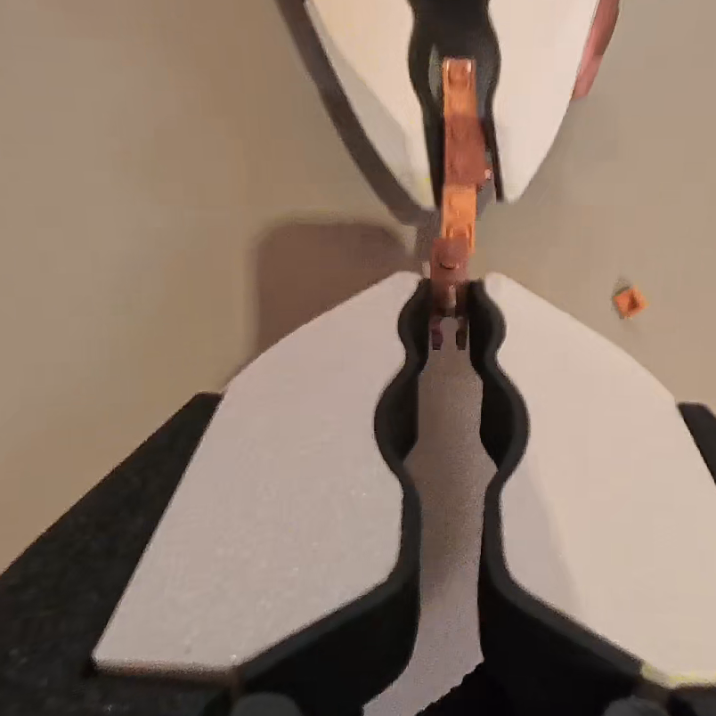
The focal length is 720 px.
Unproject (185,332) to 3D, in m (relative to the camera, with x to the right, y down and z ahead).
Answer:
(-0.051, -0.009, 0.236)

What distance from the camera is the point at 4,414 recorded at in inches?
9.33

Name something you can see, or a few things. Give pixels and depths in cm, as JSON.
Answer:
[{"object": "orange assembly", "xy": [459, 159], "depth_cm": 16.3}]

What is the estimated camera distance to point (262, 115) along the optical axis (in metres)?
0.244

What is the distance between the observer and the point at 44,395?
9.32 inches

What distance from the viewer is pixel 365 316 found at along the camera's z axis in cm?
11.3

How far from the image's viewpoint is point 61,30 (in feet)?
0.829

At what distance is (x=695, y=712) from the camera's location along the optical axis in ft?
0.195

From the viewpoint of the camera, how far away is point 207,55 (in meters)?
0.248

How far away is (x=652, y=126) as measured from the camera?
0.768 feet
